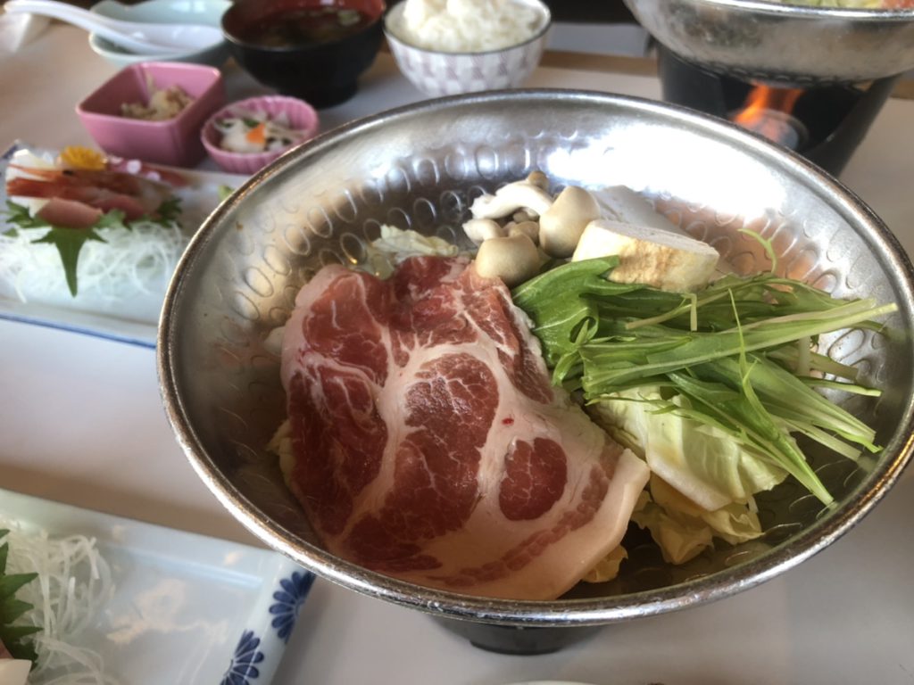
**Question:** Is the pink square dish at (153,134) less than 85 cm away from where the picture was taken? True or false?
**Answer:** true

